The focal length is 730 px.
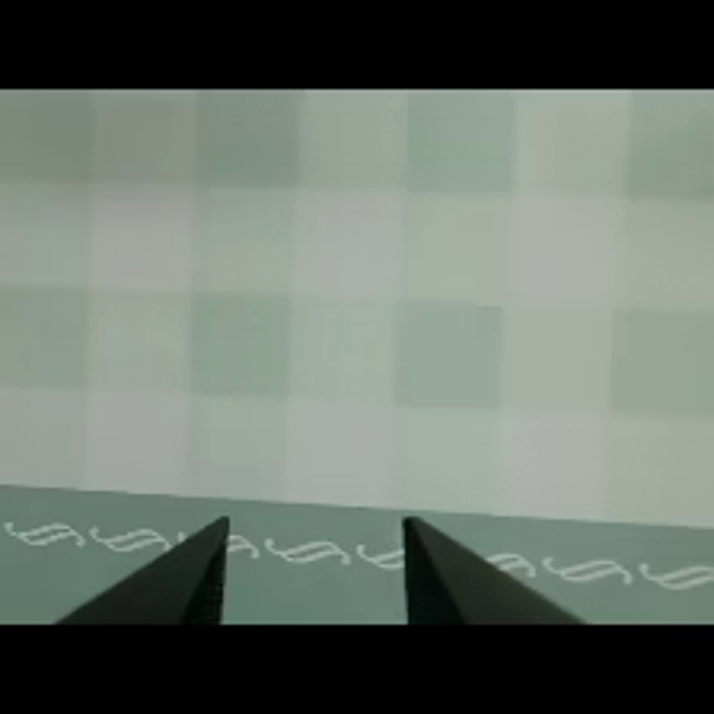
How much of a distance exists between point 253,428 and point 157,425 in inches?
1.54

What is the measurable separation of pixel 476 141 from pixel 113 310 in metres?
0.156

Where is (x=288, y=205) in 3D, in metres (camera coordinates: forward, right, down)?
(0.285, -0.008, -0.075)

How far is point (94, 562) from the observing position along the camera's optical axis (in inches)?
11.84

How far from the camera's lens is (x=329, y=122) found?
281 mm

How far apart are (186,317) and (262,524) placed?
0.291 ft

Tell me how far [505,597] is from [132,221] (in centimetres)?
21.3

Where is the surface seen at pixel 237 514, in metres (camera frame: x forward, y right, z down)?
(0.295, -0.029, 0.048)

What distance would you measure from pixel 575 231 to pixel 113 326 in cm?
18.4

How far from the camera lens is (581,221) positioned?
0.277 m

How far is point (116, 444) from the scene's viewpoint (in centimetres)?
29.7

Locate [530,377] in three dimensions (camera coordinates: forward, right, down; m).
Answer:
(0.283, 0.085, -0.007)

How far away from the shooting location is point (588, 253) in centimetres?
27.7

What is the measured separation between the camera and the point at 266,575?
0.295 m

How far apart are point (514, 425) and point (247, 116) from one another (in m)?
0.159

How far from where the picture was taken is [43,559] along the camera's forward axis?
0.302m

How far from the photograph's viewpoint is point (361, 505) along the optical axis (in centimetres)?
29.1

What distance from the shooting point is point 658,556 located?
28.2 centimetres
